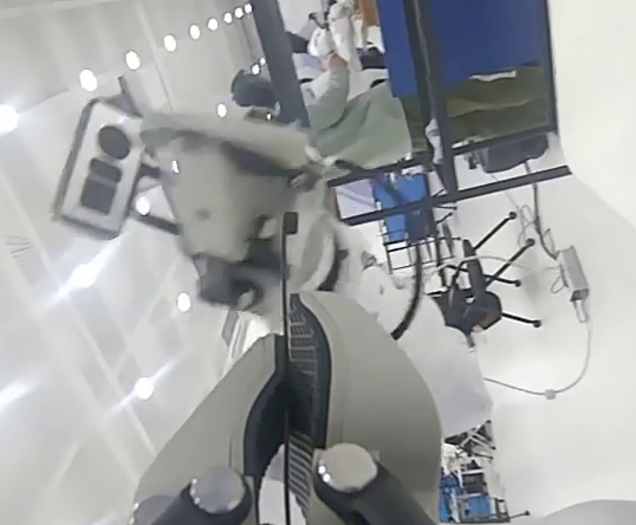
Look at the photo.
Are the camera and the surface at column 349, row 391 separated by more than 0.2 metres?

Nope.

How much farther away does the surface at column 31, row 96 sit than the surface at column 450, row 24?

3.44 metres more distance.

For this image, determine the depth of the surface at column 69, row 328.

Somewhere near 4.85 metres.

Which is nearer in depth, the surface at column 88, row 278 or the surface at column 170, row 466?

I'd say the surface at column 170, row 466.

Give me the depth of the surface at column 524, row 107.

About 1.85 metres.

